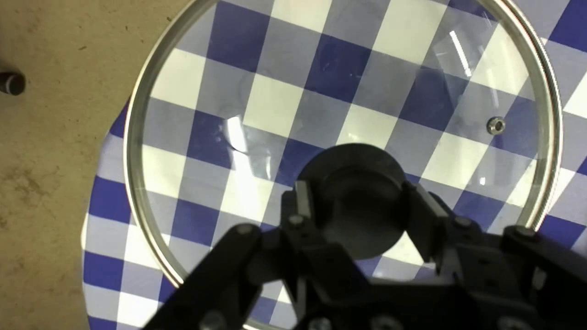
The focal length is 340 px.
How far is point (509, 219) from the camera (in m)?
0.312
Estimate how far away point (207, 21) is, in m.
0.266
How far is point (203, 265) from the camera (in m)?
0.100
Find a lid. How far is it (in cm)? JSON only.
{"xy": [280, 79], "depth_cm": 27.7}
